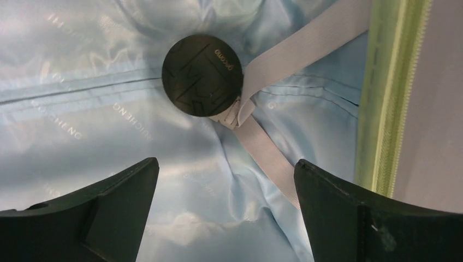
Q: How far should I advance the hand so its fingertips are level with the black disc at pixel (201, 65)? I need it in centimeters. Digits only.
A: 7
Q: Operator question: is the black disc at pixel (201, 65) to the gripper's left in this view? Reply YES or NO.
A: YES.
